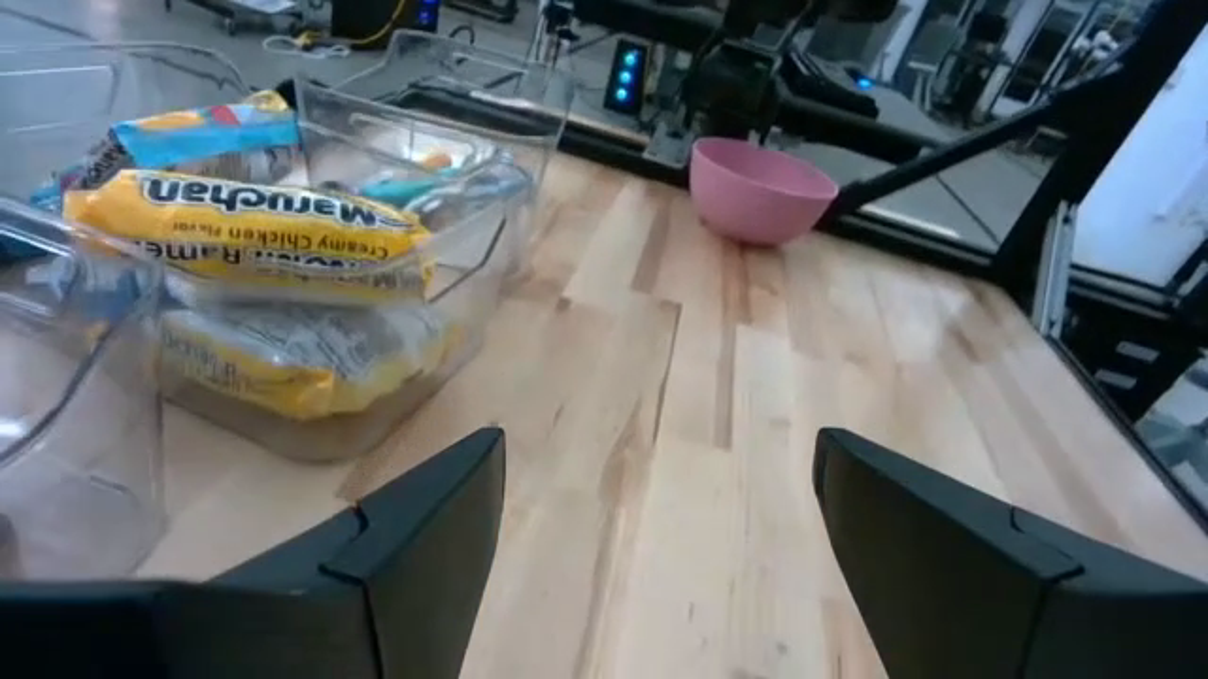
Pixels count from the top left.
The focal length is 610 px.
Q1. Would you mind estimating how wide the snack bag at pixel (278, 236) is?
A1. 40 mm

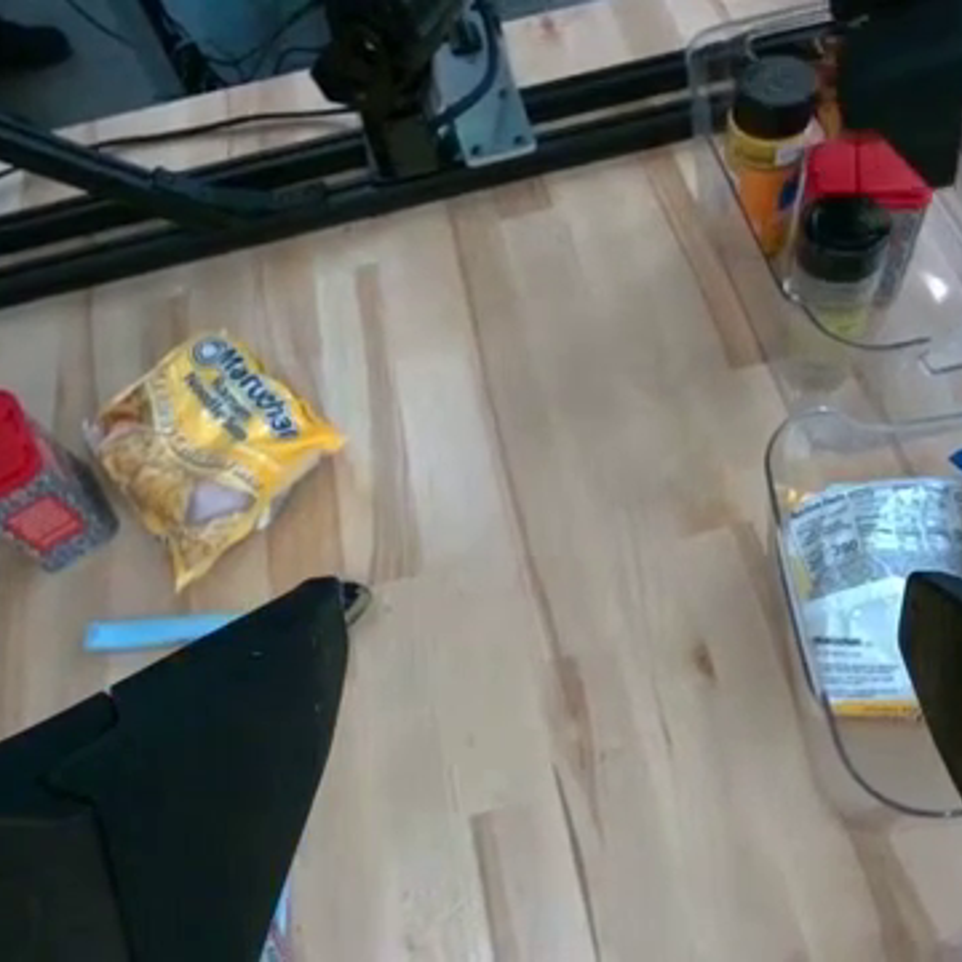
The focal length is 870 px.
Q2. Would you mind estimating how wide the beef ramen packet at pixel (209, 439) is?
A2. 104 mm

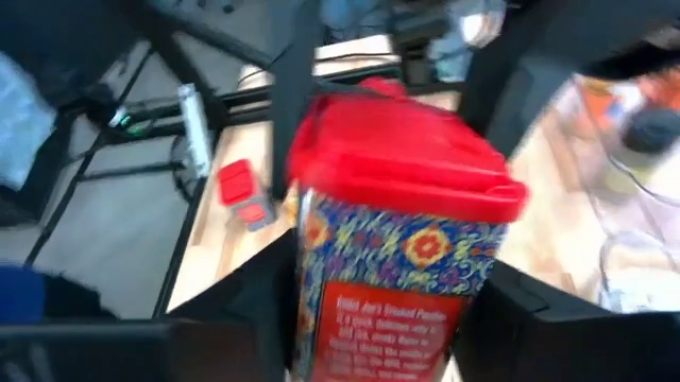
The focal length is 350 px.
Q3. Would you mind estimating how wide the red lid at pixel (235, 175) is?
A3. 45 mm

